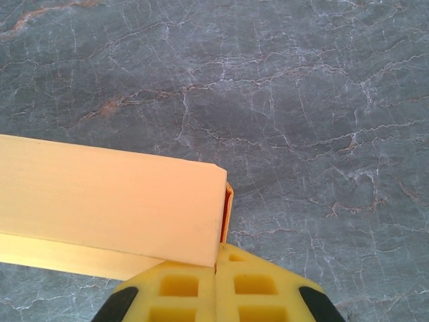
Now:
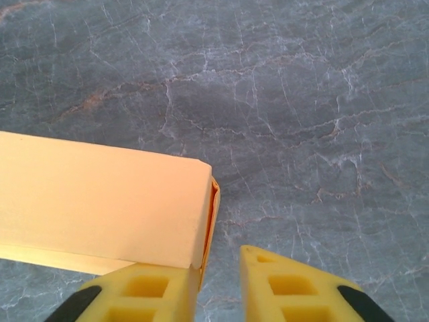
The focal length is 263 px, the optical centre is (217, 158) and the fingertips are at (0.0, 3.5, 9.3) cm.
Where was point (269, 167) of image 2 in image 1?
[285, 179]
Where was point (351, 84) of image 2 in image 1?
[370, 98]
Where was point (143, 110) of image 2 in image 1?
[160, 117]
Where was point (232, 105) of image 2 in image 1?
[248, 115]
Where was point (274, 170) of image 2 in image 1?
[289, 182]
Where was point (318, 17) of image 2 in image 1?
[338, 28]
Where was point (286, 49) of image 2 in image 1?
[304, 60]
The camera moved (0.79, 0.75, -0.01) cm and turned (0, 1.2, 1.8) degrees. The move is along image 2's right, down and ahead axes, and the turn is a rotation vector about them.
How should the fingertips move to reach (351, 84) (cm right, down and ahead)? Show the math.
In image 1: (370, 98)
Lens distortion: small
Corrected for the turn = (370, 98) rotated by (0, -1.2, -1.8) degrees = (361, 94)
Parallax in x = 361 - 351 = 10 px
Pixels from centre = 361 - 217 = 144 px
Depth = (focal length * move right - pixels from centre * move ahead) / parallax = (263 * 0.79 - 144 * (-0.01)) / 10 = (207.77 - (-1.44)) / 10 = 209.21 / 10 = 20.9 cm
Right of the camera ≈ 10.8 cm
Down from the camera ≈ -5.9 cm
Offset = (right, down, depth) - fingertips = (10.8, -5.9, 20.9) - (0.0, 3.5, 9.3) = (10.8, -9.4, 11.6) cm
Between the fingers? no
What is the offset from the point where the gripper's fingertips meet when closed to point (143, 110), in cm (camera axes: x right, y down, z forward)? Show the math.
In image 1: (160, 117)
Lens distortion: small
Corrected for the turn = (160, 117) rotated by (0, -1.2, -1.8) degrees = (153, 119)
Parallax in x = 153 - 143 = 10 px
Pixels from centre = 153 - 217 = -64 px
Depth = (focal length * move right - pixels from centre * move ahead) / parallax = (263 * 0.79 - (-64) * (-0.01)) / 10 = (207.77 - 0.64) / 10 = 207.13 / 10 = 20.7 cm
Right of the camera = (x - centre x) * depth / focal length = (143 - 217) * 20.7 / 263 = -5.8 cm
Down from the camera = (y - centre y) * depth / focal length = (110 - 158) * 20.7 / 263 = -3.8 cm
Offset = (right, down, depth) - fingertips = (-5.8, -3.8, 20.7) - (0.0, 3.5, 9.3) = (-5.8, -7.3, 11.4) cm
Between the fingers? no
